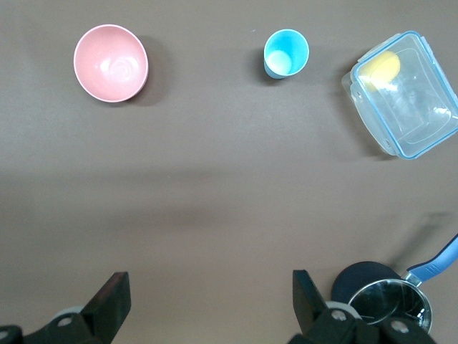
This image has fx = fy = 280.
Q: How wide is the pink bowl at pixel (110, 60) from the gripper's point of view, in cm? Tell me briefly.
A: My estimate is 13.2 cm.
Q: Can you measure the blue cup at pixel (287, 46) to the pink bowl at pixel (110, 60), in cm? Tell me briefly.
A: 33.8 cm or so.
